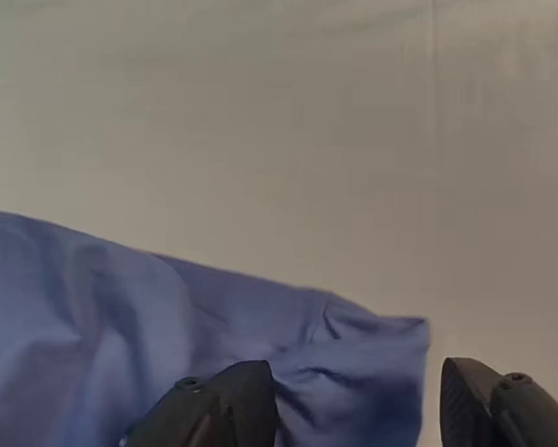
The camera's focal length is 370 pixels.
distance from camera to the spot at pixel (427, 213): 14 cm
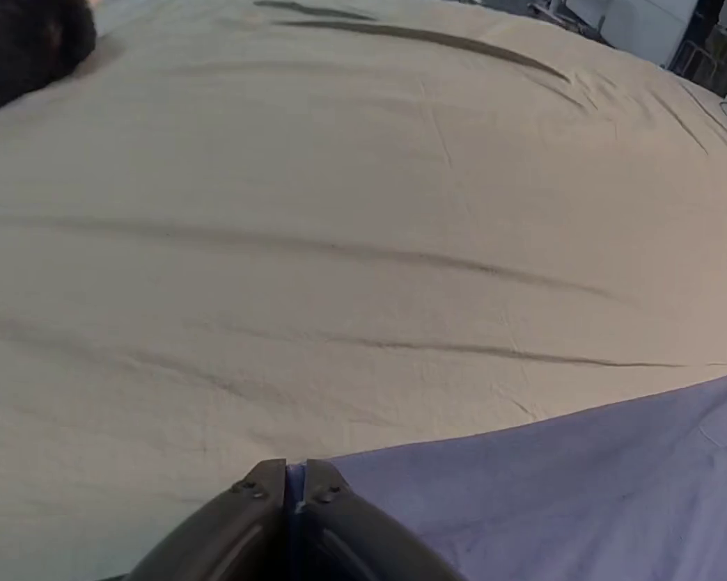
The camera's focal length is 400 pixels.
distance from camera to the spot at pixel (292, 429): 16 cm
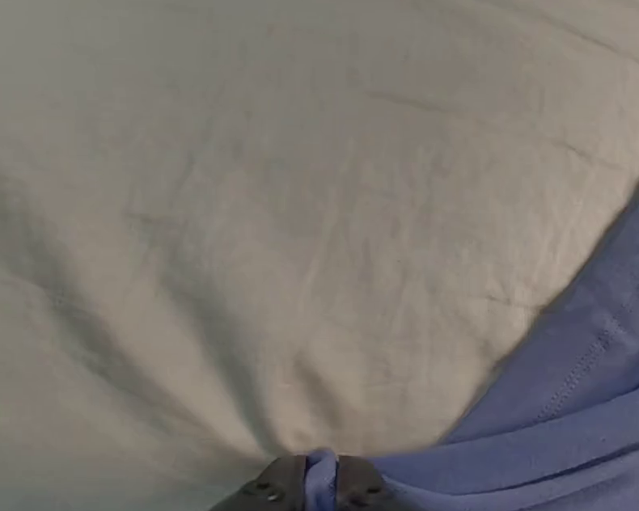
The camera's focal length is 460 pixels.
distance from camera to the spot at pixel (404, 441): 11 cm
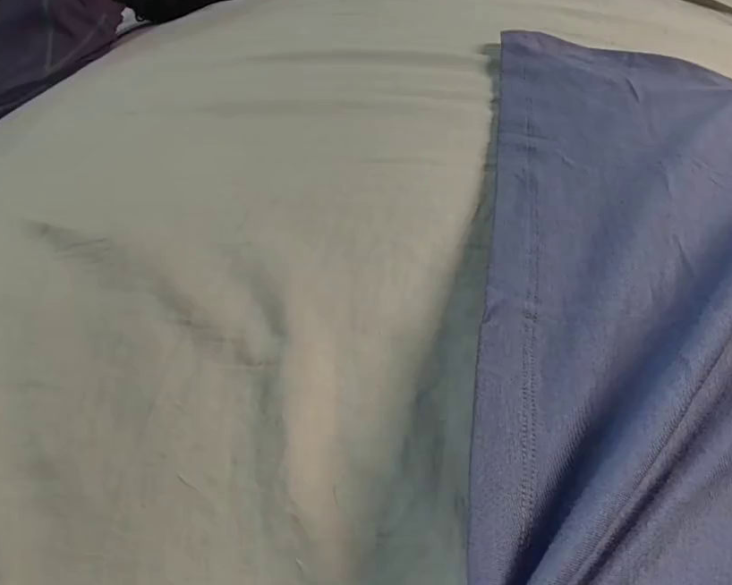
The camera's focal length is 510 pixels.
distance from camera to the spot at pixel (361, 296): 21 cm
